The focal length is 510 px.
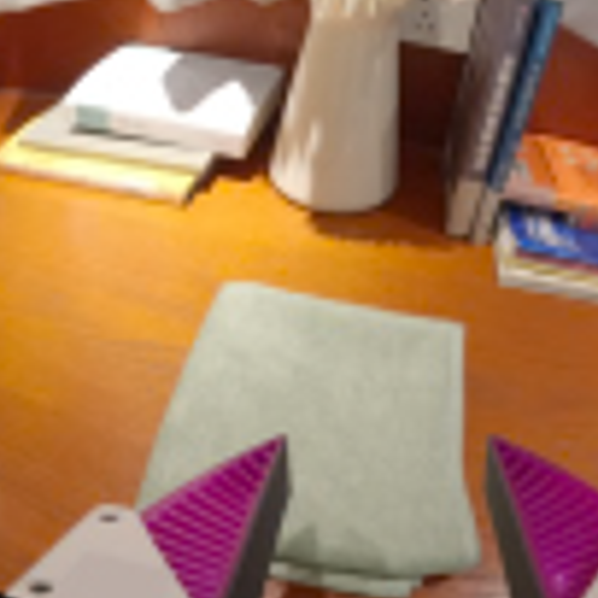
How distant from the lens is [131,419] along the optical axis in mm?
326

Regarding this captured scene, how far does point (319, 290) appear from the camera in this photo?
42.2 cm

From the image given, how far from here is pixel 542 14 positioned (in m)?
0.316

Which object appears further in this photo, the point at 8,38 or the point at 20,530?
the point at 8,38

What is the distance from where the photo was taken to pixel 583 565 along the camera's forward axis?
8.1 cm

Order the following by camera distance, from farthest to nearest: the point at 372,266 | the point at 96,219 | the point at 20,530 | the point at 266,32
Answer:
the point at 266,32
the point at 96,219
the point at 372,266
the point at 20,530

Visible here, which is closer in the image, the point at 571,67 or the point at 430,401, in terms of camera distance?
the point at 430,401

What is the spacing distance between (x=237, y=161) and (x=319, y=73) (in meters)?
0.162

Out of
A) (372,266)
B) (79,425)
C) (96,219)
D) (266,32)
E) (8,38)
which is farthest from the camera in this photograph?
(8,38)

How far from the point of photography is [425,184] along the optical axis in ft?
1.786

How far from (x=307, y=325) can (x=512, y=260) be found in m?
0.199

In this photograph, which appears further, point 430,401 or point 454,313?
point 454,313

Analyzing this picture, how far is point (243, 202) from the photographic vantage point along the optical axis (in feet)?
1.646

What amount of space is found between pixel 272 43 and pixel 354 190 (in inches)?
9.43

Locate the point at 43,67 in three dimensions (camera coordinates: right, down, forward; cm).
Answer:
(-41.2, -33.8, 66.5)

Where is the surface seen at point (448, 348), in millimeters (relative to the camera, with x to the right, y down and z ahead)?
(108, 38, 363)

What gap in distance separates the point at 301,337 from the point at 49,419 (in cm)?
19.3

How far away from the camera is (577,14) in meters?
0.433

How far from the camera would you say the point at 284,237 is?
468 millimetres

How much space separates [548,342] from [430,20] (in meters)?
0.339

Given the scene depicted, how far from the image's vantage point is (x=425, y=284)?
16.95 inches

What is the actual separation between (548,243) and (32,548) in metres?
0.484

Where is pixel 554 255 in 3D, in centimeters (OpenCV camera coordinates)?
(23.0, -3.7, 42.5)
